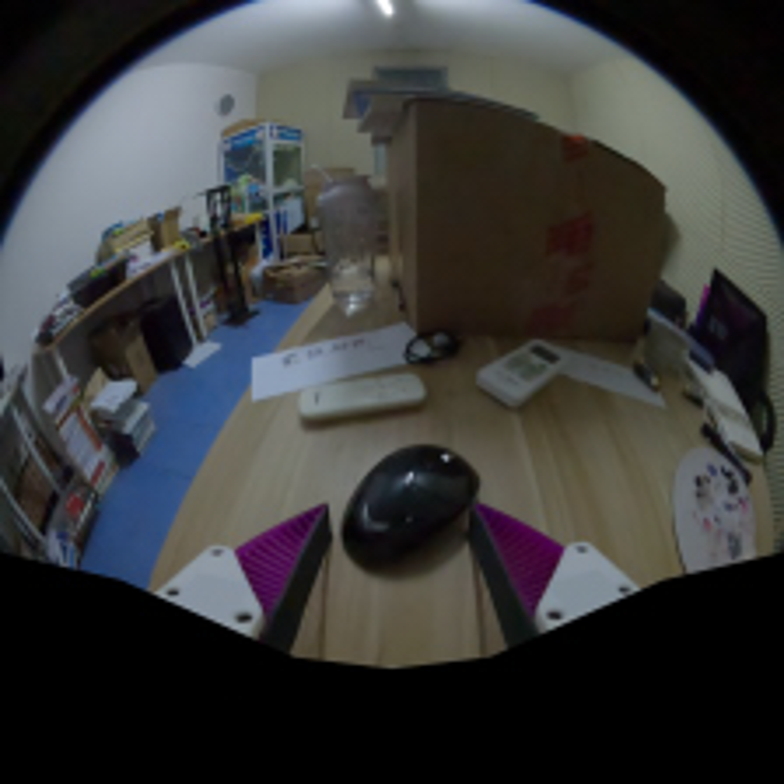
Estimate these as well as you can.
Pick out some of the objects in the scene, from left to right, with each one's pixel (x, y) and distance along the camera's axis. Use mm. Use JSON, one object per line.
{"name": "large cardboard box", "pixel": [292, 281], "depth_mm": 2351}
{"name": "large cardboard box", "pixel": [292, 243], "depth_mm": 2748}
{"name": "white paper sheet", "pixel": [295, 369], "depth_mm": 355}
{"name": "white remote control", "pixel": [334, 400], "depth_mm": 286}
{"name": "clear glass vase", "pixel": [348, 208], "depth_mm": 371}
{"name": "black computer mouse", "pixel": [418, 491], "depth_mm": 173}
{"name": "black cable", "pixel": [442, 344], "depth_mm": 365}
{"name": "large cardboard box", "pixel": [502, 222], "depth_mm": 301}
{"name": "white air conditioner remote", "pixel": [516, 376], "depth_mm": 306}
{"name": "white paper sheet", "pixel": [600, 372], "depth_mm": 337}

